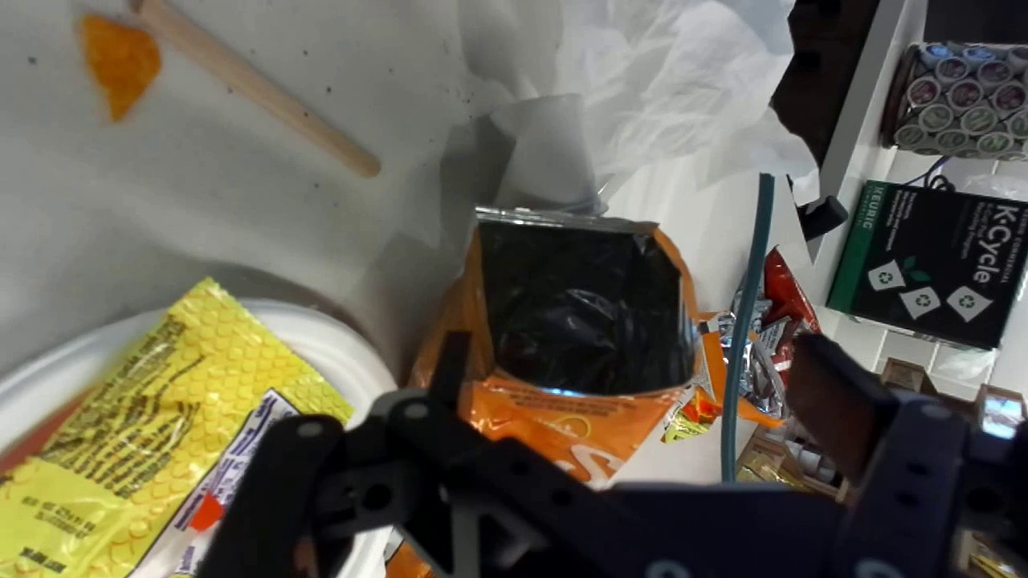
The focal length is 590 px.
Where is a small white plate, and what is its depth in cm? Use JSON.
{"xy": [332, 328], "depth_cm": 17.6}
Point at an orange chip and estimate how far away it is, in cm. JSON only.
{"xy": [121, 64], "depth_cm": 13.1}
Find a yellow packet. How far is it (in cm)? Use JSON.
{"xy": [152, 433], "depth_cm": 14.3}
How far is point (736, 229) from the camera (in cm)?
52.8
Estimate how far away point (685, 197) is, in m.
0.416
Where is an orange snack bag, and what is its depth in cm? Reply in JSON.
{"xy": [578, 305], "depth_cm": 18.8}
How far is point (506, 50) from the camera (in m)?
0.229
